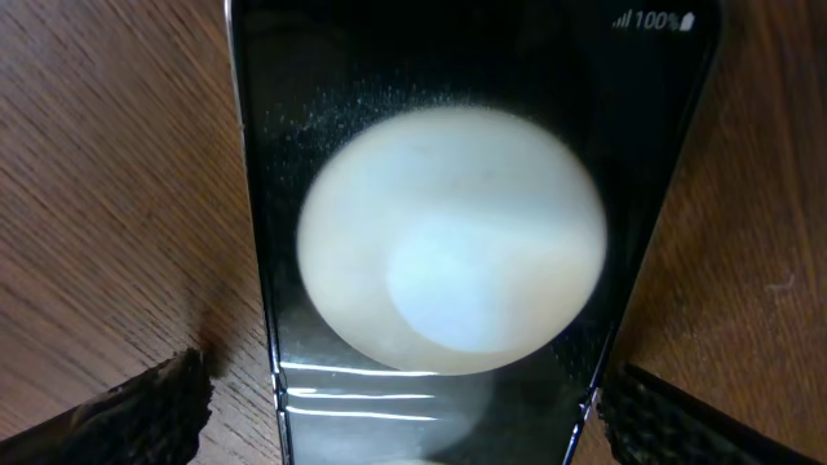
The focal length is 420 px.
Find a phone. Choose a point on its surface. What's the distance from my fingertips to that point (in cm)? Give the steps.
Where the fingertips would meet: at (410, 381), depth ≈ 9.5 cm
Phone: at (587, 65), depth ≈ 7.0 cm
Ahead = object depth - fingertip depth = 7.0 - 9.5 = -2.5 cm
Right of the fingertips ≈ 3.0 cm
Down from the fingertips ≈ -6.2 cm
Total distance = √(ahead² + right² + down²) = √((-2.5)² + 3.0² + (-6.2)²) = 7.3 cm
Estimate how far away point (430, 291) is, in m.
0.084
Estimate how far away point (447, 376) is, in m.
0.097
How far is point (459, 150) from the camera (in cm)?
7.3
